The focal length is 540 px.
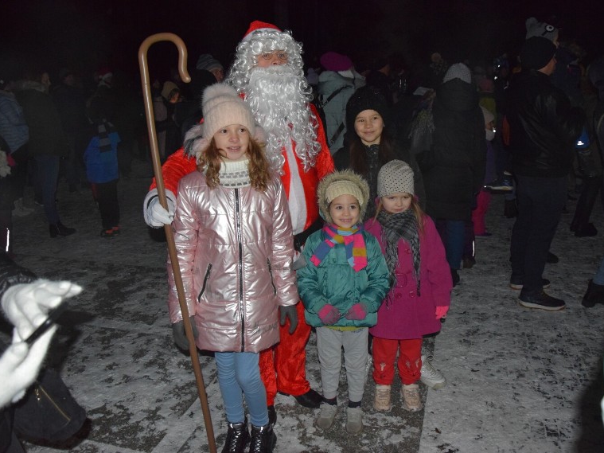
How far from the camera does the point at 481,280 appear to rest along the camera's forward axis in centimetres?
527

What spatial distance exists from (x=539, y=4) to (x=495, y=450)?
2726cm

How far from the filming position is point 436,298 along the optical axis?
10.7 feet

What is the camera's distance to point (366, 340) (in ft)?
10.5

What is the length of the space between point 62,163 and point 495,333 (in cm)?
827

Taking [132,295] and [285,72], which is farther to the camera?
[132,295]

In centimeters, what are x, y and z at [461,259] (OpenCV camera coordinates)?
(166, 35, 555)

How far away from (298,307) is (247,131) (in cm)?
113

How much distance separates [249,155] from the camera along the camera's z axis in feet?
9.27

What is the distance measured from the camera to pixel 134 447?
3.13 meters

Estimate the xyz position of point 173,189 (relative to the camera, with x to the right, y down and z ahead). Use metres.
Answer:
(-0.67, -0.19, 2.84)

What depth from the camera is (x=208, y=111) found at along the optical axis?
9.31 ft

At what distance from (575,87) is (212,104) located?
487 centimetres

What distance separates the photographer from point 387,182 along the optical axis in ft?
10.7

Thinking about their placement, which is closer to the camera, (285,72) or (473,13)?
(285,72)

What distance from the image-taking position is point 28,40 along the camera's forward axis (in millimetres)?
16751

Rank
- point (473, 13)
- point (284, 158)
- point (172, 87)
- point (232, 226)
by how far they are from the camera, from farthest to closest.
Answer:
point (473, 13) > point (172, 87) > point (284, 158) > point (232, 226)

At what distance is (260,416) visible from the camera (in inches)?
119

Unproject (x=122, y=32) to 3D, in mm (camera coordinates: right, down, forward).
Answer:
(-6145, -6639, 18644)

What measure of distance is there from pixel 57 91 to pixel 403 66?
7238 mm

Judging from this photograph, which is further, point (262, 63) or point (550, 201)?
point (550, 201)

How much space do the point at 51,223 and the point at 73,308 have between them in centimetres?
253

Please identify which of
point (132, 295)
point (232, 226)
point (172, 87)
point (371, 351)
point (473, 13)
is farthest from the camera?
point (473, 13)
